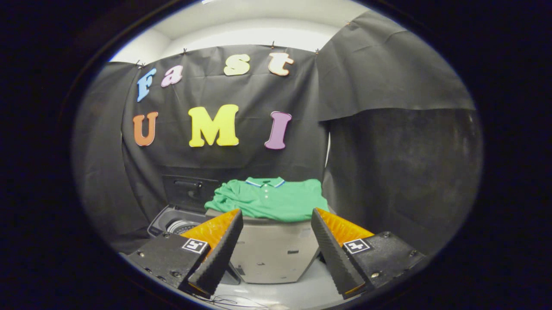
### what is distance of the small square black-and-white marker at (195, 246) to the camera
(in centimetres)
Roughly 5.8cm.

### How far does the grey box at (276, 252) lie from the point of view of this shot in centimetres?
Estimated at 37.4cm.

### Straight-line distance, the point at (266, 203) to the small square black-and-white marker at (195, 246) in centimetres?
Estimated: 32.4cm.

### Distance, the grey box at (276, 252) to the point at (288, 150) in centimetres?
I get 74.1cm.

